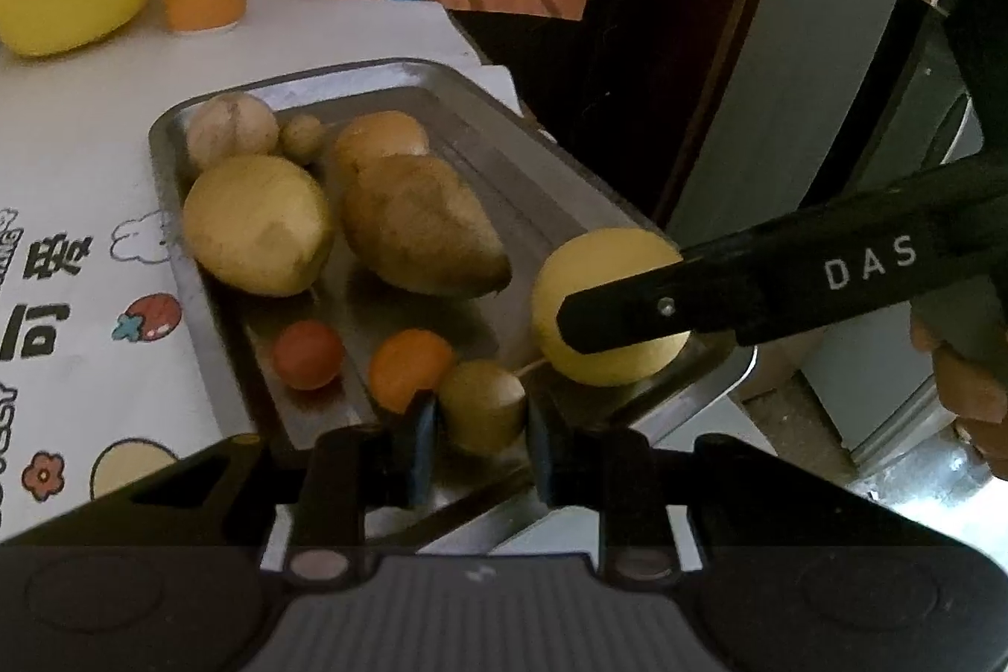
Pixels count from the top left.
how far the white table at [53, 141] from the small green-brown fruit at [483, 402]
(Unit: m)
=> 0.316 meters
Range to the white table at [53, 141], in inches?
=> 10.4 inches
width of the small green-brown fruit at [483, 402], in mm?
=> 23 millimeters
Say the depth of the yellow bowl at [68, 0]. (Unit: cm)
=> 30.2 centimeters
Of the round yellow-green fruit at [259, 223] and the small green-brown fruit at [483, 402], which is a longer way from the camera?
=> The round yellow-green fruit
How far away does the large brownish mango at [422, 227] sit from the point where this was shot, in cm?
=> 19.1 centimeters
